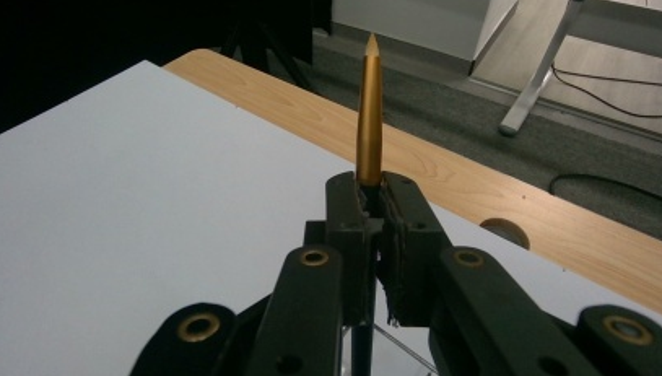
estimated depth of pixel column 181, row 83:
0.489 m
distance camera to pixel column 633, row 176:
1.227 m
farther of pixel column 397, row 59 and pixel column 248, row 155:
pixel column 397, row 59
